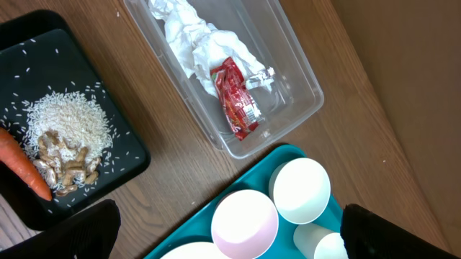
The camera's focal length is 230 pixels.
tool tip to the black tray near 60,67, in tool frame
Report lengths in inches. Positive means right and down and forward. [-10.4, -0.1, +11.5]
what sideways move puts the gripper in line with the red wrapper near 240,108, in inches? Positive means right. +0.7
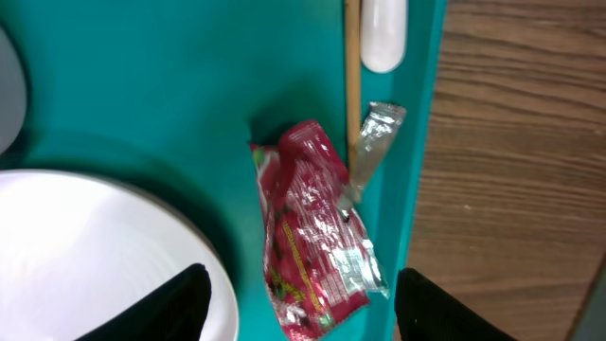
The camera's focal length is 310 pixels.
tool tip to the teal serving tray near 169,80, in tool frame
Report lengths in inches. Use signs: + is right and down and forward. [-2.7, -1.8, +3.5]
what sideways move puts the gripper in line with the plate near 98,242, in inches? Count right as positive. -4.9
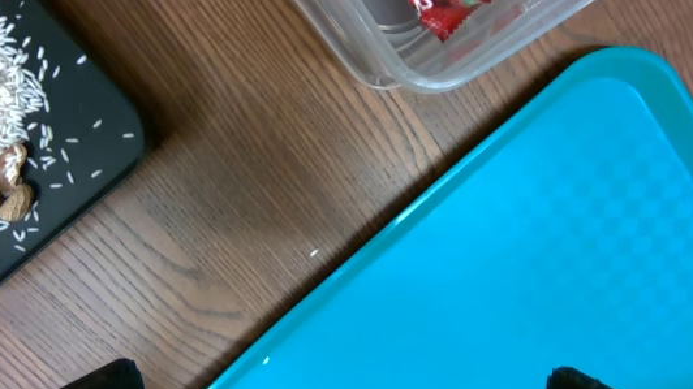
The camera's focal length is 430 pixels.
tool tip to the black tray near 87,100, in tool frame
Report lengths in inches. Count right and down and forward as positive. [-5.5, -1.5, +6.4]
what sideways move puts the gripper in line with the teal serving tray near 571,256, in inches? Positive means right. +5.9
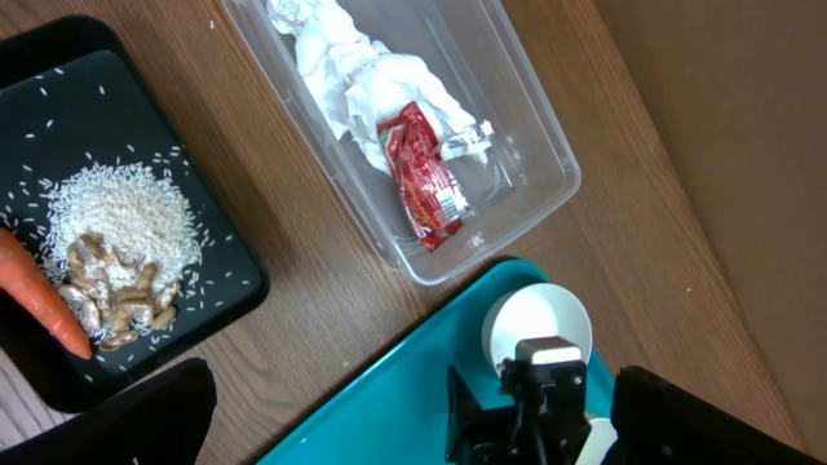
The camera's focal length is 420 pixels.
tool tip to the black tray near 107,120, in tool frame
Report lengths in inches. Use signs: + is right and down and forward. [-10.4, -0.1, +11.5]
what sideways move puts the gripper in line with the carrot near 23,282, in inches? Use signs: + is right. -12.0
